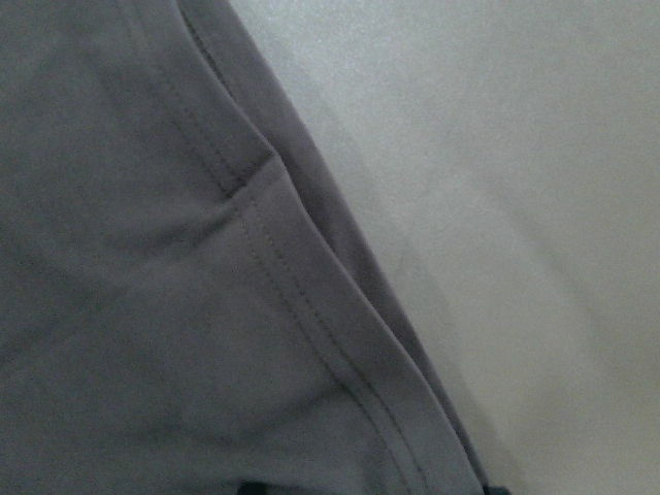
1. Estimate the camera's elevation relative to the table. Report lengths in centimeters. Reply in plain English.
It's 15 cm up.
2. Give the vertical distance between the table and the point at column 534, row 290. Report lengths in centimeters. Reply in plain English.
It's 0 cm up.
